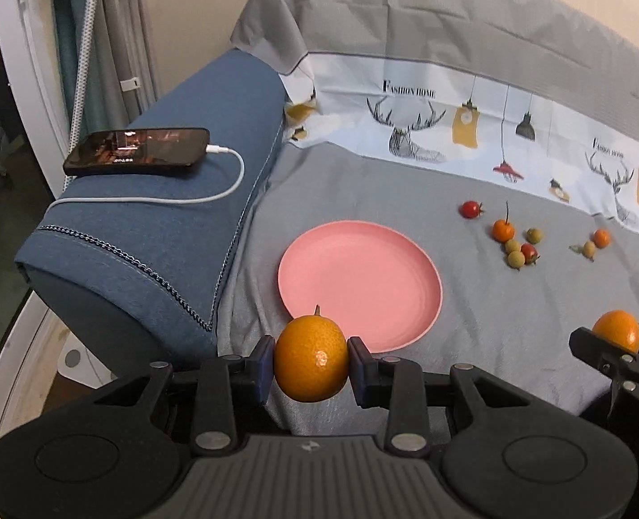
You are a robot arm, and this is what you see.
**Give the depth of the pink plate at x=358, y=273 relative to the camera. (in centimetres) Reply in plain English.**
The depth of the pink plate at x=358, y=273 is 42.3 centimetres.

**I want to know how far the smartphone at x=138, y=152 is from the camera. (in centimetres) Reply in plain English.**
Looking through the camera, the smartphone at x=138, y=152 is about 29.8 centimetres away.

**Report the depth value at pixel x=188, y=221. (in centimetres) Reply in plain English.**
Looking through the camera, pixel x=188, y=221 is about 29.5 centimetres away.

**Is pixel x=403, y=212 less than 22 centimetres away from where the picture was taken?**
no

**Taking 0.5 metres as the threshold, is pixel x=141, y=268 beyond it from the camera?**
no

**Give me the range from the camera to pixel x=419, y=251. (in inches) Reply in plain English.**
Pixel x=419, y=251 appears at a camera distance of 17.0 inches.

